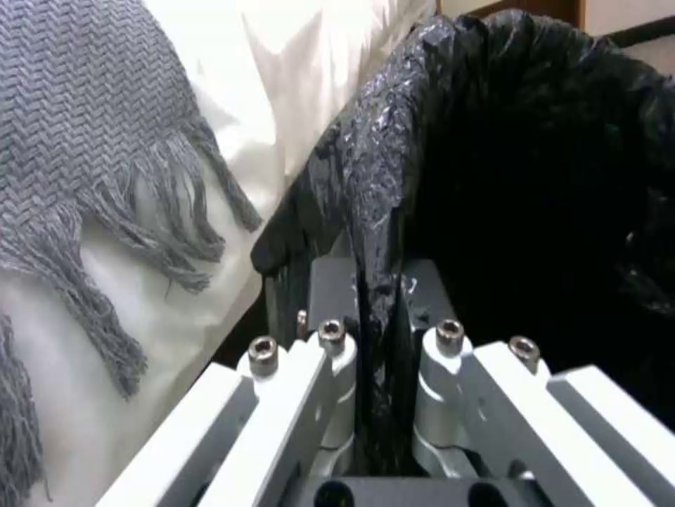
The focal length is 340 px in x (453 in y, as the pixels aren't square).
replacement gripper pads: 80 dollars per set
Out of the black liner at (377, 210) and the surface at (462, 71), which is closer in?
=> black liner at (377, 210)
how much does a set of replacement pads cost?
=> 80 dollars
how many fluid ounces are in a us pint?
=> 16 fluid ounces
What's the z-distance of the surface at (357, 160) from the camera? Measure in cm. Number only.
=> 12.0
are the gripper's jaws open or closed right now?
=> mostly closed, pinching the plastic
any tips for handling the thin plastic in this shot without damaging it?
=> grip it gently by a gathered fold and lift slowly so it doesn't tear.
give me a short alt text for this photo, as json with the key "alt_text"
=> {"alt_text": "a robot gripper at the edge of a black plastic bag, next to white fabric and a grey fringed textile"}
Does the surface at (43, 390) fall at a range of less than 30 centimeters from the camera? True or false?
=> true
